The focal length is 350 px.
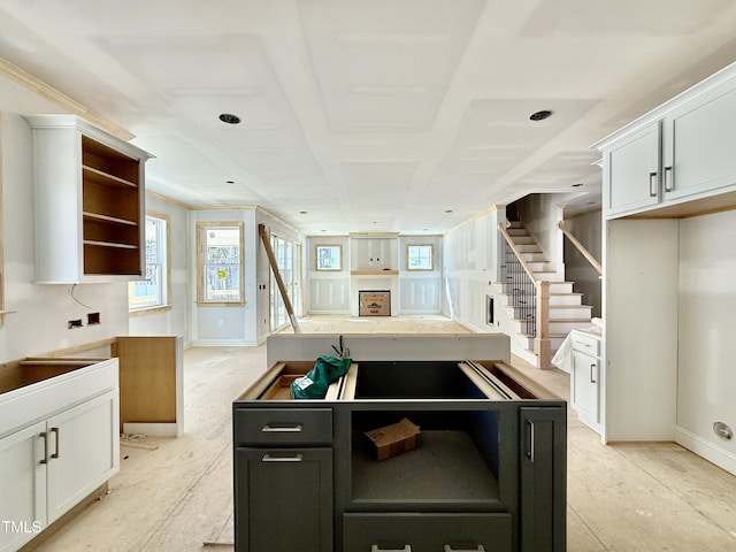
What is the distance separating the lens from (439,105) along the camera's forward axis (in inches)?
98.8

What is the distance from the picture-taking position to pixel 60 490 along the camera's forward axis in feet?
5.83

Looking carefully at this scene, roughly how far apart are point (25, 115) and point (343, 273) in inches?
361

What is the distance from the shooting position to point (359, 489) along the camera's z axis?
4.20 ft

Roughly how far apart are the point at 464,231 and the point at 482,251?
1.50m

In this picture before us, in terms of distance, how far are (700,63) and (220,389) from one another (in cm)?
498

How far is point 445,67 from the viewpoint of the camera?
6.70ft

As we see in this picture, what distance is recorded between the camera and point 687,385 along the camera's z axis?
8.78ft

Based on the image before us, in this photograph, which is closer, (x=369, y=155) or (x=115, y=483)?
(x=115, y=483)

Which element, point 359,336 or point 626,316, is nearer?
point 359,336

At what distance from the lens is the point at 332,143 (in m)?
3.22

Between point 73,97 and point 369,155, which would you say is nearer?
point 73,97

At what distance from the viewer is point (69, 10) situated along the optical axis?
1620mm

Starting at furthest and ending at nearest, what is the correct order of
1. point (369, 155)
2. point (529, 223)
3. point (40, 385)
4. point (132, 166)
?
point (529, 223)
point (369, 155)
point (132, 166)
point (40, 385)

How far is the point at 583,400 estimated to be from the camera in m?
3.10

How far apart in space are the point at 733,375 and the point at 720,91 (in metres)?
1.84

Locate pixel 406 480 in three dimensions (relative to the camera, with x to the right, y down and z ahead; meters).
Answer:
(0.15, 0.78, 1.33)

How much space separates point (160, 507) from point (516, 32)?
3282 mm

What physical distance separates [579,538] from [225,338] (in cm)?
591

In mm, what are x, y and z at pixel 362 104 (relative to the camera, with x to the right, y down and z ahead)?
(-37, -1230, 2484)

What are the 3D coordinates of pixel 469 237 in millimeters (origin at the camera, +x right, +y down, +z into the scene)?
(2343, -887, 7992)

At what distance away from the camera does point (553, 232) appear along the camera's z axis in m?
6.23

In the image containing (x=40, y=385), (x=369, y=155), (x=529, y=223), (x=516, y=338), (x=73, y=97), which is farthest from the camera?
(x=529, y=223)
